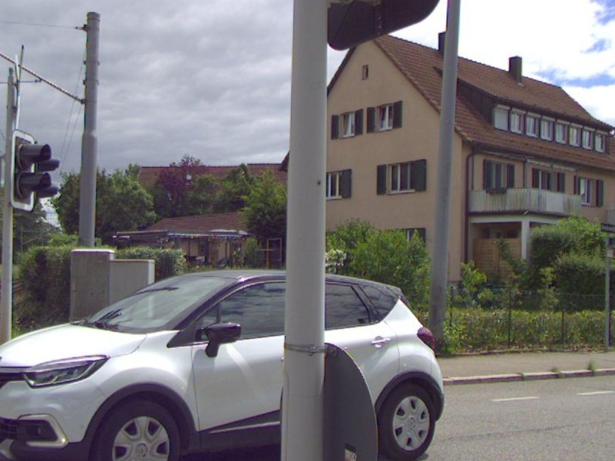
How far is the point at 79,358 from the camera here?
5.03 metres

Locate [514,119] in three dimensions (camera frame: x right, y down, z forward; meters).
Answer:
(10.16, -5.37, 41.33)

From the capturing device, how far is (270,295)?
270 centimetres

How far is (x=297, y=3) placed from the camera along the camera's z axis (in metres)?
2.74

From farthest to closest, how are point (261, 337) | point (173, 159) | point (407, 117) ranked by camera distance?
point (173, 159) > point (407, 117) > point (261, 337)

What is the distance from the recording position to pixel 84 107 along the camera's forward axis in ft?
56.9

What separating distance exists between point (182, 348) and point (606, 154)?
136 feet

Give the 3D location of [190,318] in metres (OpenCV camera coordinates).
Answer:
(-0.86, 0.62, 5.43)

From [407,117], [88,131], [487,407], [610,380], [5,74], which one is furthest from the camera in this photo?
[407,117]

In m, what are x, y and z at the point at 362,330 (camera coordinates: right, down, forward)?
(0.43, 0.80, 6.44)

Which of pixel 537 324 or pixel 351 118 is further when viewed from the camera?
pixel 351 118

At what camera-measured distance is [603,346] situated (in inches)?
729

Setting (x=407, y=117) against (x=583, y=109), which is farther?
(x=583, y=109)

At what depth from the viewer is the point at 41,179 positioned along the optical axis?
10.3 metres

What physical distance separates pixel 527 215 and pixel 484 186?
427cm

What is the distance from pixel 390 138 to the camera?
35.8 m

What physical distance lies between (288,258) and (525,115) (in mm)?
37850

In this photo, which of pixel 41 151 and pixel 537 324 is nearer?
pixel 41 151

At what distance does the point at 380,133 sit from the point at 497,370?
23850 mm

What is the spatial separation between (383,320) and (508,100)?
1283 inches

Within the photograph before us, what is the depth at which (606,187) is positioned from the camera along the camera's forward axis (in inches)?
1678

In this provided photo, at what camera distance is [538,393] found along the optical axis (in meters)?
10.5

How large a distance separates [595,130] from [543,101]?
5708mm
